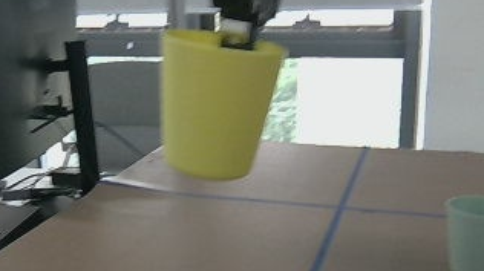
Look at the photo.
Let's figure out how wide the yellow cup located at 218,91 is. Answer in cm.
around 6.6 centimetres
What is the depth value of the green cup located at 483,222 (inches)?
around 30.3 inches
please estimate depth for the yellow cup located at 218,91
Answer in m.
around 0.433 metres
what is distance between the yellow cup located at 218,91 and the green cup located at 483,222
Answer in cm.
around 46.5 centimetres
